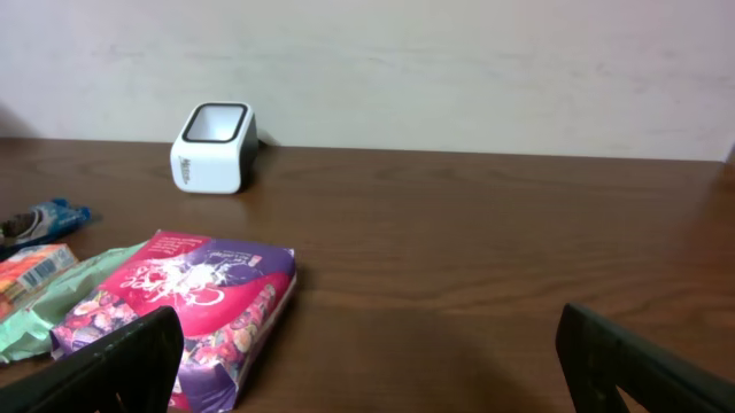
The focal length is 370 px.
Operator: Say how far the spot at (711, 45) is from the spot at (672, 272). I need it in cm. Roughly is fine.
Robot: 36 cm or so.
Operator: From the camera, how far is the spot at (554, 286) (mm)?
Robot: It's 334 mm away.
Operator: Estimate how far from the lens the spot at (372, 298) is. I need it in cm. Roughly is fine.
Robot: 32 cm or so.
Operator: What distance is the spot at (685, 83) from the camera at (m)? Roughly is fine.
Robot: I'd estimate 0.53 m.
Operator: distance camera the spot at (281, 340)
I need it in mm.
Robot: 284 mm or so.
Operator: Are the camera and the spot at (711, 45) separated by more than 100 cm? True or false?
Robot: false
